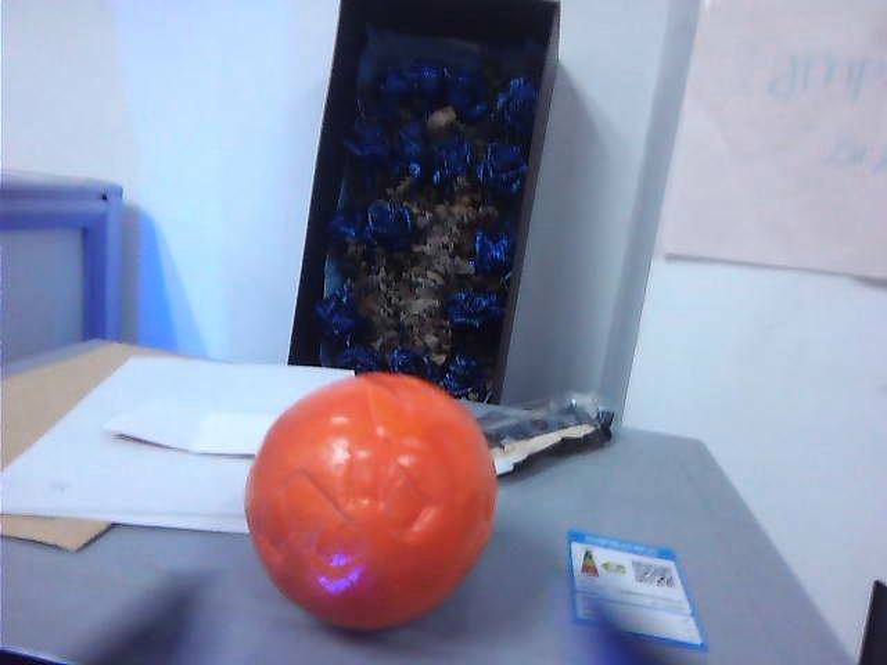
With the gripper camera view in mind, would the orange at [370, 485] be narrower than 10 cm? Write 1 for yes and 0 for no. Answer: 1
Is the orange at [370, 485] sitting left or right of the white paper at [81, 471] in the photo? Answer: Right.
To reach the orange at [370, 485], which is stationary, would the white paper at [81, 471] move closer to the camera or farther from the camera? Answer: Closer.
